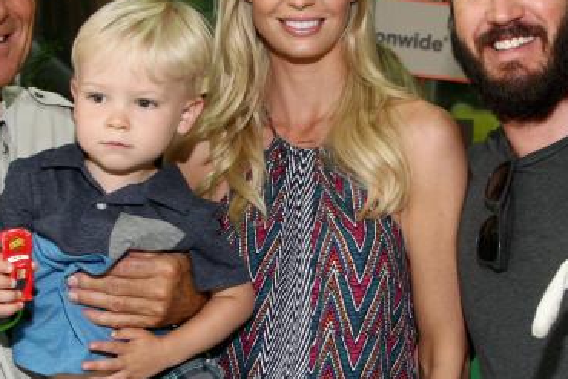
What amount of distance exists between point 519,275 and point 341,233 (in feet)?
1.36

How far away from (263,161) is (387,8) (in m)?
2.04

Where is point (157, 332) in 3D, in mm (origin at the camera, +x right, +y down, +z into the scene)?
(-279, 315, 2500)

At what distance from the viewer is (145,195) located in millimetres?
2425

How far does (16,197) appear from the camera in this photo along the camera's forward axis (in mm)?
2411

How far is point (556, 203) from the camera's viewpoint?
247 cm

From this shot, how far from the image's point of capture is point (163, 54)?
2383 millimetres

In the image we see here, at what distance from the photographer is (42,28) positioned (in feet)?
15.6

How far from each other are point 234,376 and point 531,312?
707mm

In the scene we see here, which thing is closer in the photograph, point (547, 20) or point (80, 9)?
point (547, 20)

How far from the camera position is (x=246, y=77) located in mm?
2844

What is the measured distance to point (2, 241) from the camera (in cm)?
226

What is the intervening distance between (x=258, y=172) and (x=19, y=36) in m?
0.64

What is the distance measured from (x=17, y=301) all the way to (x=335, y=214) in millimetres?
760

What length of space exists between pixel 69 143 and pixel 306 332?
708 millimetres

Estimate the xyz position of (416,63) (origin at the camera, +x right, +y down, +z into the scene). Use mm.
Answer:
(548, -519, 4584)

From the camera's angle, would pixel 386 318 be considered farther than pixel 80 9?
No

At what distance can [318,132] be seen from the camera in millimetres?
2756

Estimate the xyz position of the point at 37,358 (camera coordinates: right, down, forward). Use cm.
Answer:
(-52, 36, 241)

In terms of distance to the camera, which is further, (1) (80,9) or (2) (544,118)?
(1) (80,9)

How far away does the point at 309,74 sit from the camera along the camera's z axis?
110 inches
